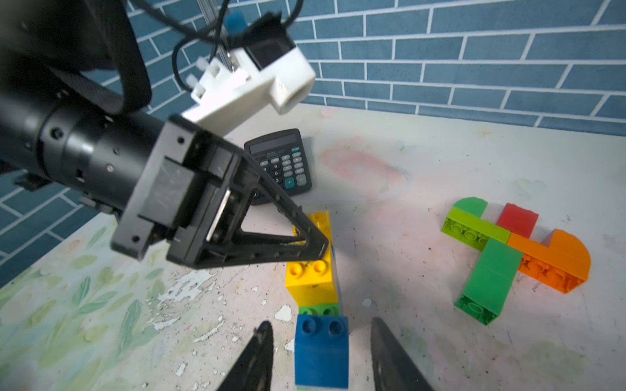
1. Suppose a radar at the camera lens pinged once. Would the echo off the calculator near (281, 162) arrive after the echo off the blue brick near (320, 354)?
yes
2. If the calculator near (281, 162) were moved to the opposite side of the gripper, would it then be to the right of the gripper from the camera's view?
yes
